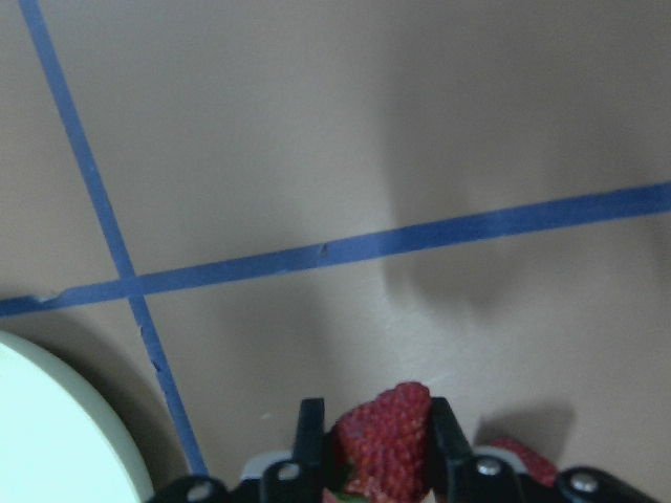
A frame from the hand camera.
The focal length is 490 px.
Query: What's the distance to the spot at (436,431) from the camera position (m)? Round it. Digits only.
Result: 0.14
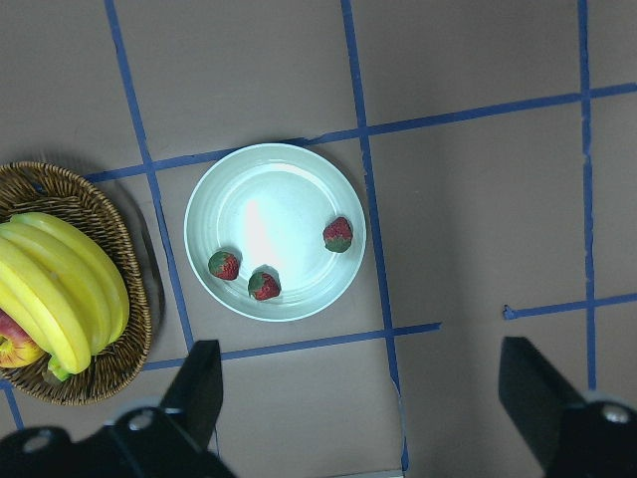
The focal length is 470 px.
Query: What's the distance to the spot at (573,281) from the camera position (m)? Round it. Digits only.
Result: 0.54
